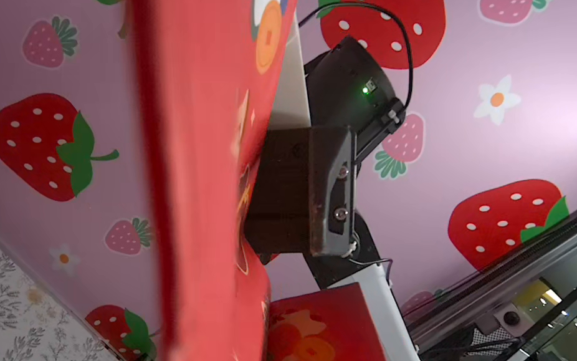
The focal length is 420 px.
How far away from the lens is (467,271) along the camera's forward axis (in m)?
0.724

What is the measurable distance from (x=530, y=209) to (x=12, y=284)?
0.824 meters

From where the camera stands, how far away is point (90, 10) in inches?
24.71

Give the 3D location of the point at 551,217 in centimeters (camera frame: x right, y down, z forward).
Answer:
(39.4, 6.1, 70.8)

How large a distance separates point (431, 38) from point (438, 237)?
0.278 meters

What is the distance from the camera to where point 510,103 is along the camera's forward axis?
0.665 metres

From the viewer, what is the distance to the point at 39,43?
63.3 cm

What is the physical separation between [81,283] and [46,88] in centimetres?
32.1

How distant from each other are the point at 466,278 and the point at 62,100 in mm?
712

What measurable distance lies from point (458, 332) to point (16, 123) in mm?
808

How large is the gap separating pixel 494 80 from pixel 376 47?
0.168m

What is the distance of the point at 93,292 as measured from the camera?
71.7 cm

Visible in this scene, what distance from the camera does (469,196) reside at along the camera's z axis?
0.696m

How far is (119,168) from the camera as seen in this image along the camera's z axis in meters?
0.674

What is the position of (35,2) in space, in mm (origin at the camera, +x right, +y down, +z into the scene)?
(-383, -248, 623)

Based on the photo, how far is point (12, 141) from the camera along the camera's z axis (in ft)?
2.163

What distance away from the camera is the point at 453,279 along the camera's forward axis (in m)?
0.726

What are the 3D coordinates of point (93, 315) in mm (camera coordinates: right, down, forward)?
(-374, 239, 726)
